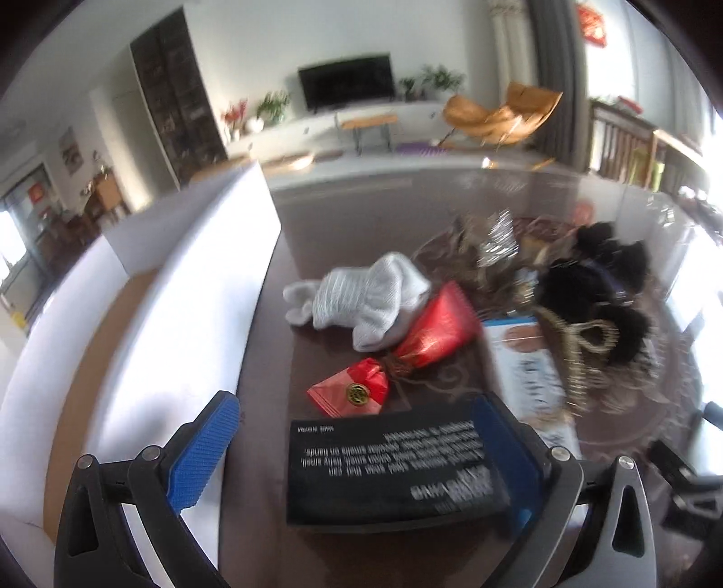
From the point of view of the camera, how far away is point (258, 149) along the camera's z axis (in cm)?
240.6

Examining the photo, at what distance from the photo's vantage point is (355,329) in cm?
19.7

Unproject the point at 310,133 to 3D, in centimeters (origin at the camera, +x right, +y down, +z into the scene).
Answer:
(-43.1, -177.8, 231.0)

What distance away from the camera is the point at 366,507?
0.337 feet

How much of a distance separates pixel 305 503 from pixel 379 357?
0.111 meters

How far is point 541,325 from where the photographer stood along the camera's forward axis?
0.599 ft

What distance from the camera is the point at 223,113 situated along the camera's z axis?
211.7cm

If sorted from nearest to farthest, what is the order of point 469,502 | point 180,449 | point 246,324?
point 180,449 < point 469,502 < point 246,324

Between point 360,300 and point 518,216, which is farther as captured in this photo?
point 518,216

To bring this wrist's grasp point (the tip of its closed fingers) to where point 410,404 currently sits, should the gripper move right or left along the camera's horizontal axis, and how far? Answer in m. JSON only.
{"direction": "right", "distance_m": 0.036}

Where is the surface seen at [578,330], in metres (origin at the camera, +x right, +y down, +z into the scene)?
(0.173, 0.013, 0.163)

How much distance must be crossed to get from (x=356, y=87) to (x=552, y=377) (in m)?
2.827

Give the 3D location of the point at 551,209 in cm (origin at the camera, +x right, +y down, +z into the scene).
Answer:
(27.2, -14.3, 29.3)

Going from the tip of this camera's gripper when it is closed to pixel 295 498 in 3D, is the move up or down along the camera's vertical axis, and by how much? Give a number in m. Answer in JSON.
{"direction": "down", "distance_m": 0.055}

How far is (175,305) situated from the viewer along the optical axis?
0.136 metres

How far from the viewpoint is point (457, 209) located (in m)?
0.314

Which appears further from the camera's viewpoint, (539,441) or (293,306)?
(293,306)

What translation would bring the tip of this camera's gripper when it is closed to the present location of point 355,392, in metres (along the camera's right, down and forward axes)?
(0.001, 0.012, 0.030)

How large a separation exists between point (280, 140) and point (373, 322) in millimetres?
2887

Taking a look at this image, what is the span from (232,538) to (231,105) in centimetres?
324.3

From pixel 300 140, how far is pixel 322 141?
8.88 inches

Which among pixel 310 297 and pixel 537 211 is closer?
pixel 310 297

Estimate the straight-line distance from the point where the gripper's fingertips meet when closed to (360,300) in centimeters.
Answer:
7.9

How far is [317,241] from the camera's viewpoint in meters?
0.312

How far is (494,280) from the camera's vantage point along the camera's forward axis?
0.668ft

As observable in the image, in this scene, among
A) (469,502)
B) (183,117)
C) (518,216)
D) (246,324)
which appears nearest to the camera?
(469,502)

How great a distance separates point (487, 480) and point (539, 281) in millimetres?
163
